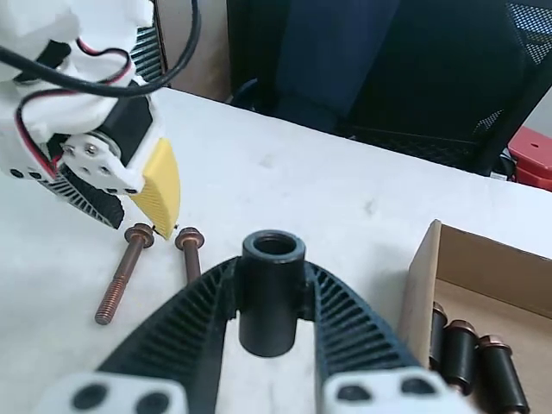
Operator: Give me the depth of the dark chair at pixel [379, 59]. Report lengths in millimetres. No need to be exact. Digits only.
Robot: 523
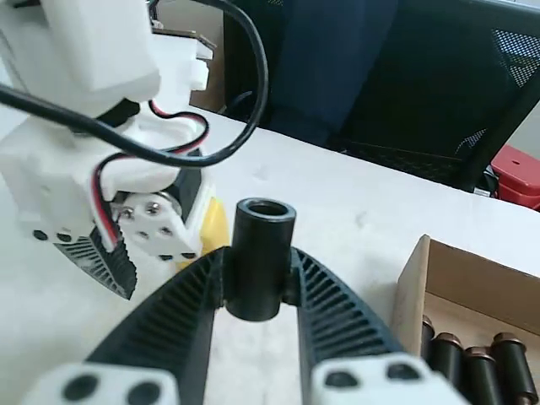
Operator: Give me the depth of the upright black sleeve at pixel [257, 258]. Report lengths in millimetres. No need to be exact. Digits only.
Robot: 115
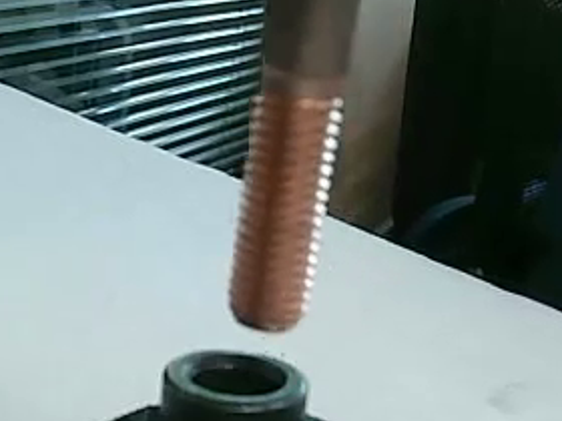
Operator: Give me the depth of the spot at [41, 279]. Report lengths in millimetres. No need to be exact. Digits only.
Robot: 414
